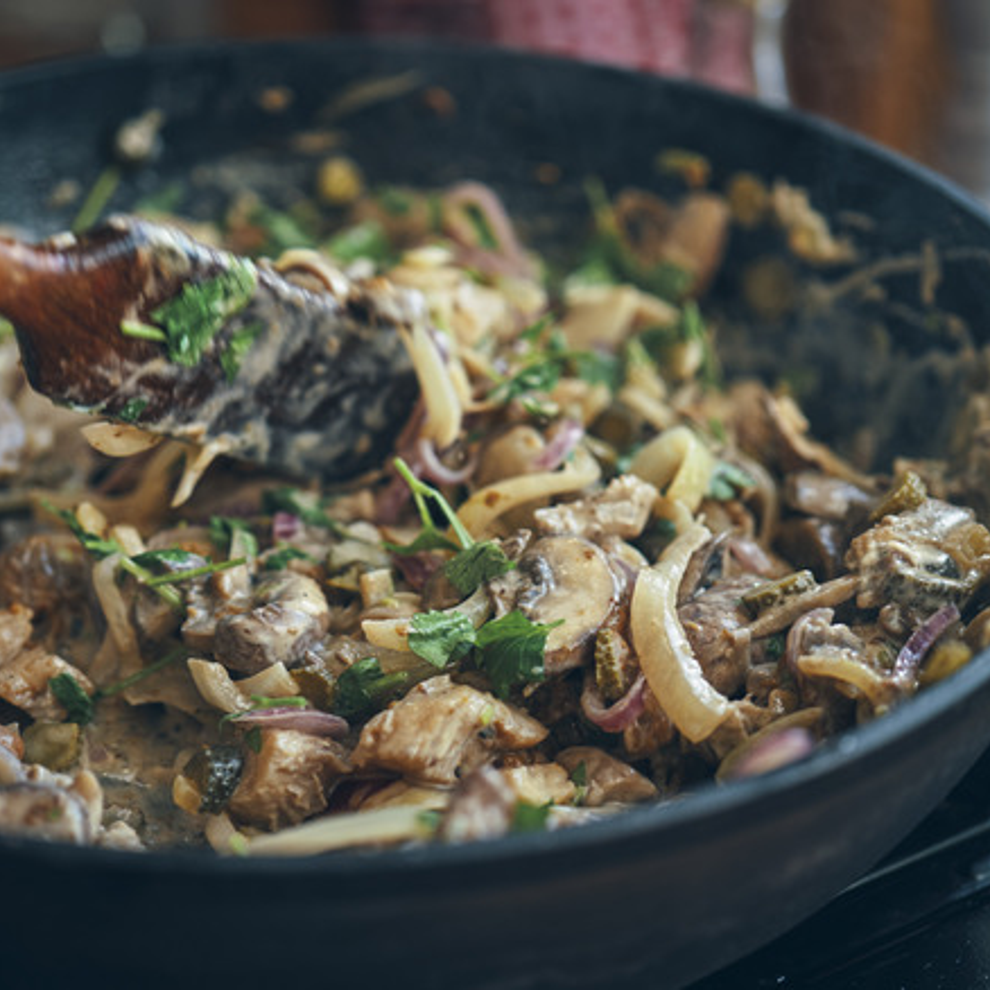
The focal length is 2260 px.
open gripper how much for the sliced mushroom located at (x=568, y=595) (centimeters)? Leave out the unit. 2.0
open gripper how much for the sliced onion located at (x=674, y=645) (centimeters)? Leave out the unit. 1.0
How far from the camera would you say the sliced mushroom located at (x=568, y=595) is (centimeters)? Leave out the unit. 43.9
how far is the chopped parsley located at (x=204, y=310) from the sliced mushroom located at (x=568, y=595) in real life
In centimeters, please. Leave out the unit. 9.3
I'd like the distance from the camera to the wooden spoon located at (x=129, y=315). In centimeters, please. Leave out the unit. 44.4
What's the z-distance of the sliced onion located at (x=674, y=645) from the camera (centimeters)? Leave out the unit. 42.8
